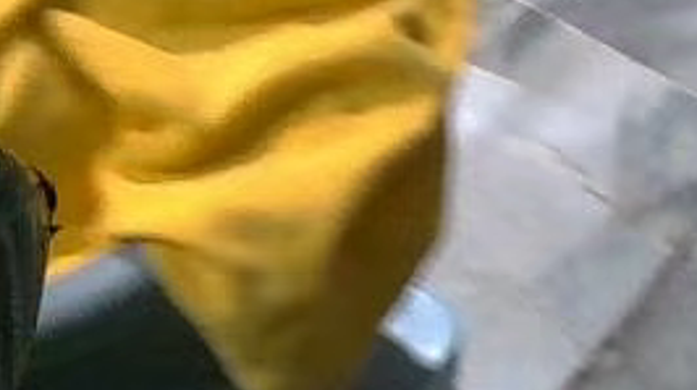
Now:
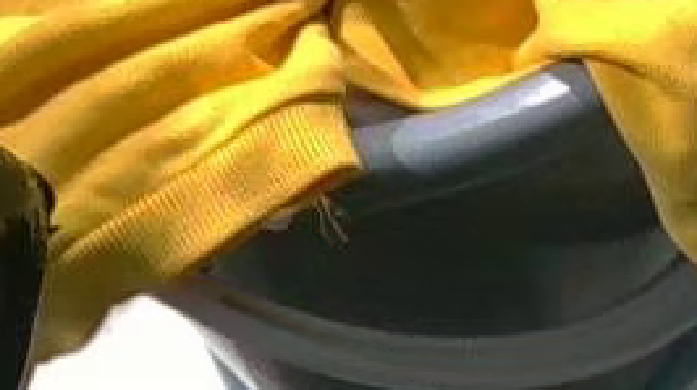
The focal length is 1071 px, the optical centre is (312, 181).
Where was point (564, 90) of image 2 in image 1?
[126, 268]
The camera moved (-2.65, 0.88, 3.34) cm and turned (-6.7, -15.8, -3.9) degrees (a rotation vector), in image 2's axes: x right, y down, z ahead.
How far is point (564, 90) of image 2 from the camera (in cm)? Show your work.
Same point in image 1: (126, 268)
Lens distortion: small
Without the rotation = (126, 268) rotated by (6.7, 15.8, 3.9) degrees = (423, 139)
Disparity in x = 423 - 564 = -141 px
Pixels from centre = 423 - 312 = 111 px
Depth = (focal length * move right - pixels from centre * move ahead) / disparity = (1071 * (-2.65) - 111 * 3.34) / (-141) = (-2838.15 - 370.74) / (-141) = -3208.89 / (-141) = 22.8 cm
